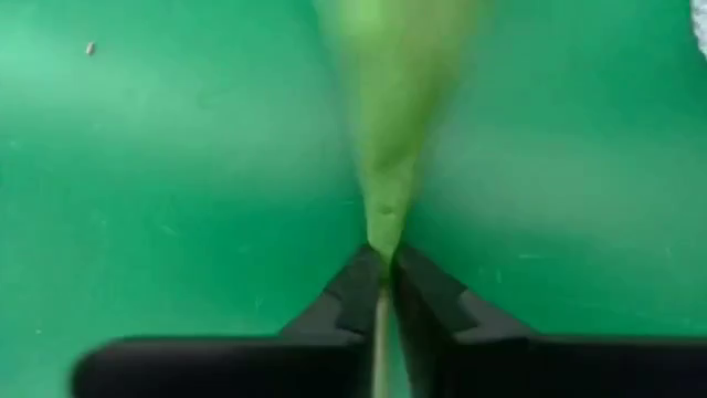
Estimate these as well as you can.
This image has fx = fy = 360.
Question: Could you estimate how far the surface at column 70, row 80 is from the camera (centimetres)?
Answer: approximately 11.3 cm

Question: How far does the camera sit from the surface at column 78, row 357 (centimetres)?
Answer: approximately 11.7 cm

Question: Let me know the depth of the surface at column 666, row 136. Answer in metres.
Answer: approximately 0.096 m

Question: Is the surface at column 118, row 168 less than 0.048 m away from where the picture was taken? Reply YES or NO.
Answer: NO

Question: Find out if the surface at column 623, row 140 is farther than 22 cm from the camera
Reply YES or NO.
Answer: NO

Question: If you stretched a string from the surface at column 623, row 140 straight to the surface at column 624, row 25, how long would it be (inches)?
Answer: approximately 1.2 in

